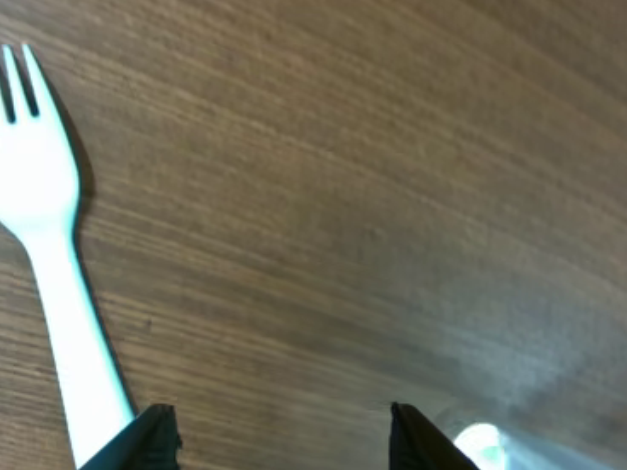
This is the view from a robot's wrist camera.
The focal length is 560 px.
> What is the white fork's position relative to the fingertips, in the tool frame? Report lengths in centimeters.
left by 7.7 / up by 2.5 / forward by 8.4
